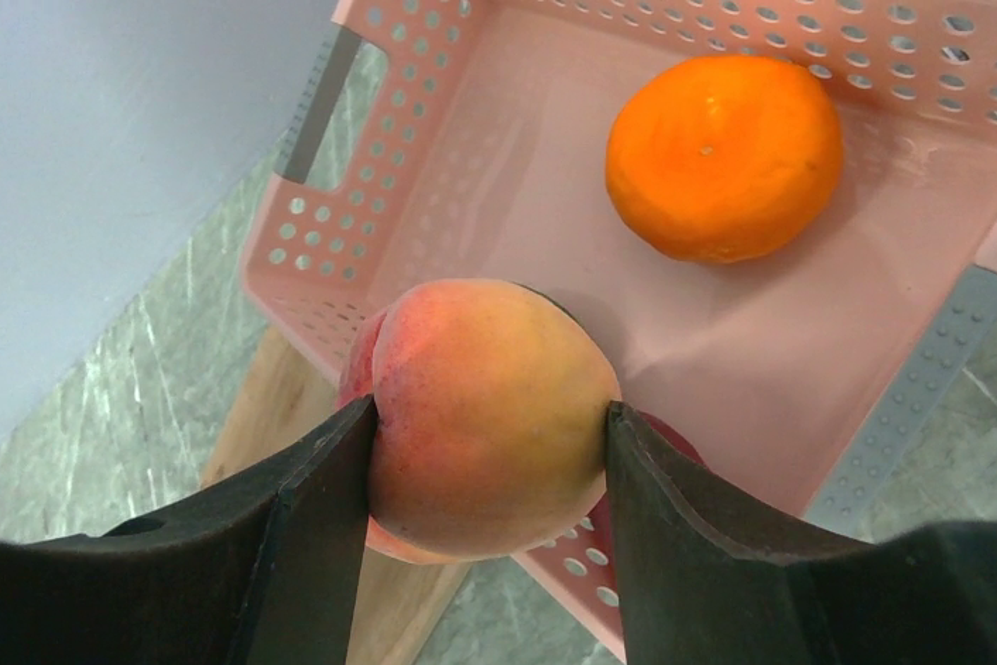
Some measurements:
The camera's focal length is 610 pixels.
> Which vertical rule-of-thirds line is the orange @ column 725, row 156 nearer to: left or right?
Right.
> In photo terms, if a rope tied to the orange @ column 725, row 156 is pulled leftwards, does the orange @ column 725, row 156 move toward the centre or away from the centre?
Toward the centre.
